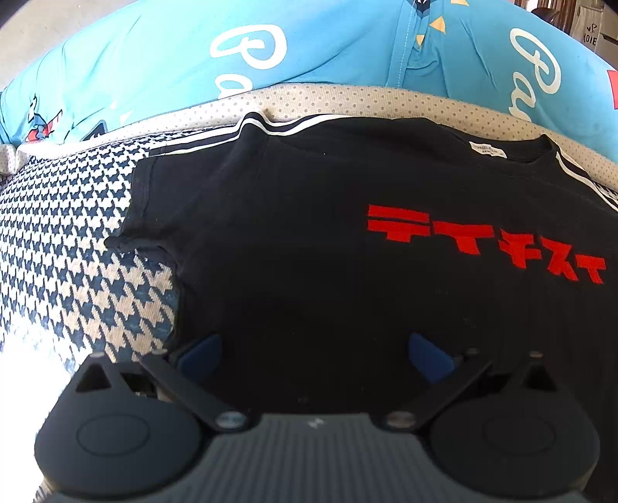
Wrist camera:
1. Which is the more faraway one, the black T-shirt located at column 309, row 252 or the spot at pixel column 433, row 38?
spot at pixel column 433, row 38
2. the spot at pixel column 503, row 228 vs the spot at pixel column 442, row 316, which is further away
spot at pixel column 503, row 228
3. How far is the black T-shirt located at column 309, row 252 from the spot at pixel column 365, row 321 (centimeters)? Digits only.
5.0
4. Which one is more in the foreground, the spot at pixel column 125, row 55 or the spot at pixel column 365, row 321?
spot at pixel column 365, row 321
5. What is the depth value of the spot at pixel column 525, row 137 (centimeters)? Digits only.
22.4
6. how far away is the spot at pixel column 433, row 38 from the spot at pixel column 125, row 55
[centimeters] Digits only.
34.5
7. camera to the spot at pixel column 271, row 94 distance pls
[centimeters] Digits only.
24.6
